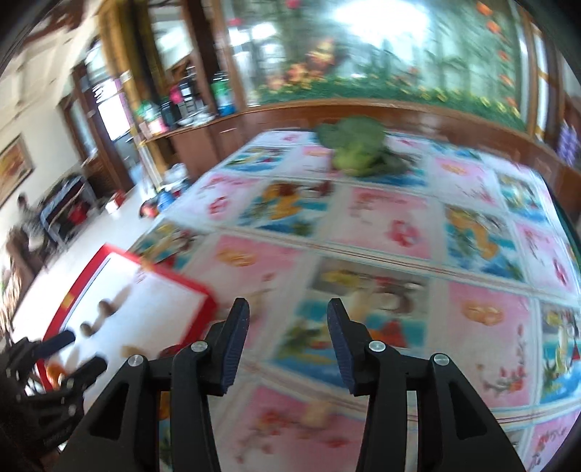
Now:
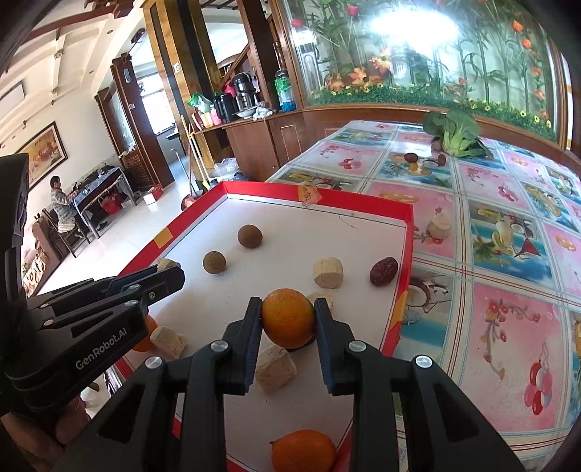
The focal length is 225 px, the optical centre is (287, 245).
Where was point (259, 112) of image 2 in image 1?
[199, 118]
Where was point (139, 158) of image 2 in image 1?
[102, 163]
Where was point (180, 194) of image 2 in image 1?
[141, 198]
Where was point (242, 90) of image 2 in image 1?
[186, 94]
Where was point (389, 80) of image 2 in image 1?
[331, 73]
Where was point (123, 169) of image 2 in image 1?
[86, 177]
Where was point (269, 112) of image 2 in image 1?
[211, 117]
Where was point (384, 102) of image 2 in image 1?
[325, 97]
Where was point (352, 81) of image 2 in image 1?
[292, 78]
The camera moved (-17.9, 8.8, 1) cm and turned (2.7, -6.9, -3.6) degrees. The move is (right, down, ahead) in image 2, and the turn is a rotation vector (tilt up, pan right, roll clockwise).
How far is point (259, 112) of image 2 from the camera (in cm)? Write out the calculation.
Match in image 1: (199, 118)
Lens distortion: too large to triangulate
Depth ≈ 129.2 cm
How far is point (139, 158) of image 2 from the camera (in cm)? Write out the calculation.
Match in image 1: (102, 163)
Lens distortion: too large to triangulate
Depth ≈ 291.1 cm
